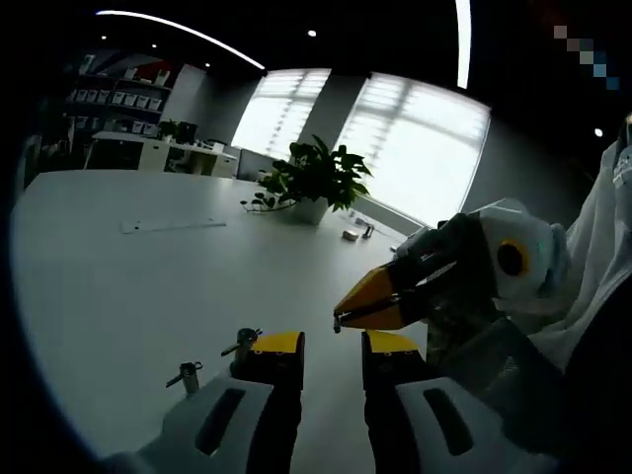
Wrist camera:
* **pixel (215,163) distance from lens (metres):** 2.7
* **pixel (382,114) distance from lens (metres):** 2.3
* **pixel (406,154) distance from lens (metres):** 2.2
* **pixel (188,127) distance from lens (metres):** 2.5
* **pixel (440,138) distance from lens (metres):** 2.0
* **pixel (377,241) distance from lens (metres):** 1.1
* **dist pixel (406,154) to pixel (215,163) (metres):** 2.7
